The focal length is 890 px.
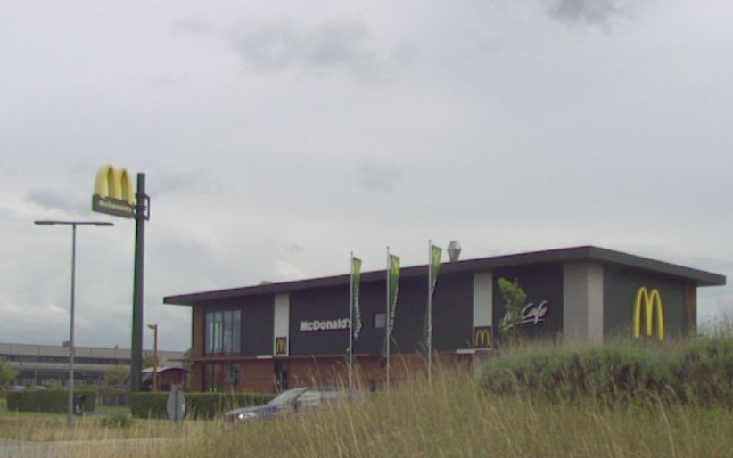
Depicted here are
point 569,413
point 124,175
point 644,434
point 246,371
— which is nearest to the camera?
point 644,434

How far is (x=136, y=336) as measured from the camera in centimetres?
7524

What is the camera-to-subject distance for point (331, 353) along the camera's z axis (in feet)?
206

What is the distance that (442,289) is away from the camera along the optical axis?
56.2 meters

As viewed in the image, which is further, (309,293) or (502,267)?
(309,293)

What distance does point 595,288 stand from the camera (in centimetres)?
4969

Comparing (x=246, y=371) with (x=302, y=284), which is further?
(x=246, y=371)

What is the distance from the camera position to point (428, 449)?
8.40m

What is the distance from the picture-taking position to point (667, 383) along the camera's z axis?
974cm

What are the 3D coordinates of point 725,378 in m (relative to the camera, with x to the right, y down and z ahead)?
(3.64, 1.48, 9.14)

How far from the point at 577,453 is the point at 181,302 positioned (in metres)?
68.3

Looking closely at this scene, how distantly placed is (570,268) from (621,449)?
43571 mm

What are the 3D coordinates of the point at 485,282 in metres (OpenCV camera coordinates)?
(7.16, 3.16, 54.10)

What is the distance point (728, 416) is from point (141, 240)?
71864 mm

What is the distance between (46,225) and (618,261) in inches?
1251

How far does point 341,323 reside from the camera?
62200 millimetres

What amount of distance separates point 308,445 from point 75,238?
21.7m

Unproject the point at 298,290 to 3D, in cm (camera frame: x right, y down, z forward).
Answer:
(-488, 426, 6317)

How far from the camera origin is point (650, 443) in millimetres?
7045

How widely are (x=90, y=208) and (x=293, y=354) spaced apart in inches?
874

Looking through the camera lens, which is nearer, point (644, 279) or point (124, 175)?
point (644, 279)

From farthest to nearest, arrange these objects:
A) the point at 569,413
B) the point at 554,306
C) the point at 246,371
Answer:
the point at 246,371
the point at 554,306
the point at 569,413

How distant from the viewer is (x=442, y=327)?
56009 millimetres
